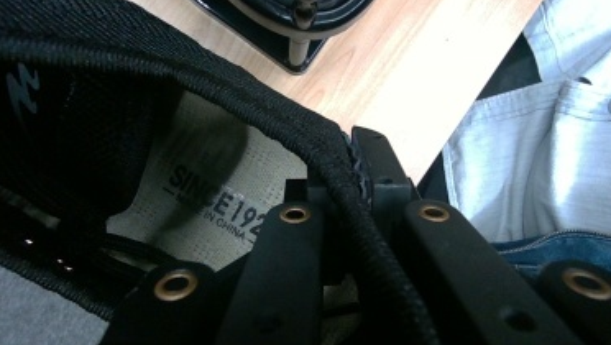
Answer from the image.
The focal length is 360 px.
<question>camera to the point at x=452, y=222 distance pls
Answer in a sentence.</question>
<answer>The camera is 75 mm from the point at x=452, y=222.</answer>
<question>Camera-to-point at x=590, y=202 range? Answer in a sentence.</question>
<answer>The camera is 346 mm from the point at x=590, y=202.</answer>
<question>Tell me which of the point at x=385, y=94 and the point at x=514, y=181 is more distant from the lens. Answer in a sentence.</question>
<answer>The point at x=514, y=181 is further away.</answer>
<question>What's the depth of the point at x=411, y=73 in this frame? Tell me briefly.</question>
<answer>Looks like 336 mm.</answer>
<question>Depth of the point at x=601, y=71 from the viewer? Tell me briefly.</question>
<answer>350 mm from the camera.</answer>
